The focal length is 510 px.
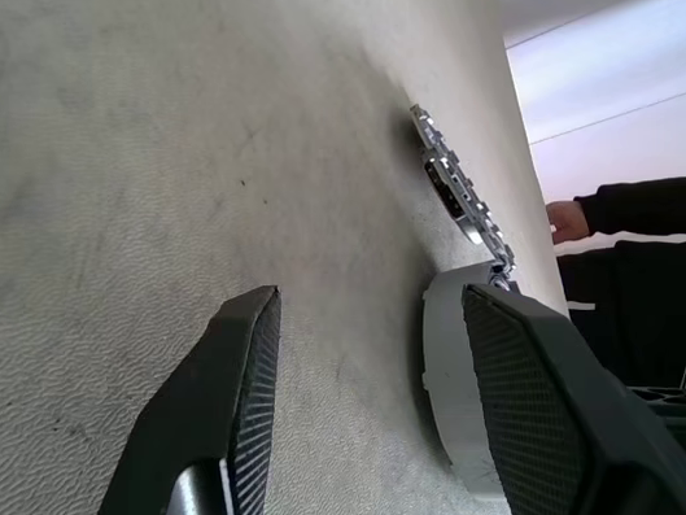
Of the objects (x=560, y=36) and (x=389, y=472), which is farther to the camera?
(x=560, y=36)

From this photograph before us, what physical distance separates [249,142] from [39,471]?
0.293ft

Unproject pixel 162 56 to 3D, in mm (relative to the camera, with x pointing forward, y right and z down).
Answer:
(109, -39, -44)

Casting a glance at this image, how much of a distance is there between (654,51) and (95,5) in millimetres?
1132

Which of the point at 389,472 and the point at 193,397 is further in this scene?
the point at 389,472

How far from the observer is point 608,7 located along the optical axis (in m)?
0.882

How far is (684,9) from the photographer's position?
888 mm

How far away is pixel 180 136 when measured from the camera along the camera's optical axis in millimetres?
108

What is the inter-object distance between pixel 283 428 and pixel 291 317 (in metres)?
0.027

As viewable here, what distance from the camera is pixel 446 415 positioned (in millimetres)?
172

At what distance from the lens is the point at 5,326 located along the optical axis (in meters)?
0.066

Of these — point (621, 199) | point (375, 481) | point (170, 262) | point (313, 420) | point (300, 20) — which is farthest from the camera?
point (621, 199)

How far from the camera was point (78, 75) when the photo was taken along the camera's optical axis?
87mm

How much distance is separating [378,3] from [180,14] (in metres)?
0.165

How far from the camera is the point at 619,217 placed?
886 mm

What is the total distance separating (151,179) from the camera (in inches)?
3.82

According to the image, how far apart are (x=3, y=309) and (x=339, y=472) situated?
0.092 m

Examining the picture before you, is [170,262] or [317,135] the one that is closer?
[170,262]

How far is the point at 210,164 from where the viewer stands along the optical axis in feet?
0.377

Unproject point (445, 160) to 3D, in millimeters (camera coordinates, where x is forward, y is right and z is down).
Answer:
(221, 44, -42)

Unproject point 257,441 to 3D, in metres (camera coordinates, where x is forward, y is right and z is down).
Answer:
(0.082, -0.014, 0.030)

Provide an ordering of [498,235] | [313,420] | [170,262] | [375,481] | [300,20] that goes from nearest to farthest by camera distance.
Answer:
[170,262] < [313,420] < [375,481] < [300,20] < [498,235]

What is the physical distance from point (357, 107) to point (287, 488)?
0.143m
